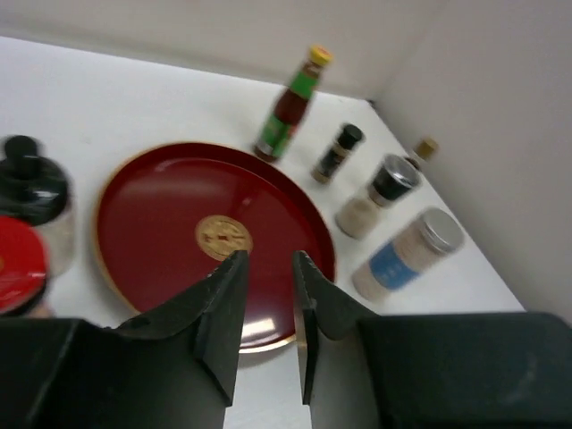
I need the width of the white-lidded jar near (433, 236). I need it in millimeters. ~54 mm
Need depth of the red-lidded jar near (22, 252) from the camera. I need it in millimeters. ~205 mm
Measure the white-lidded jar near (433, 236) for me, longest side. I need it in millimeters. ~157 mm
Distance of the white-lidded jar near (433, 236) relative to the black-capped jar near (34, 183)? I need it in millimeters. ~380 mm
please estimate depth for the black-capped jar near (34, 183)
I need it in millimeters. ~253 mm
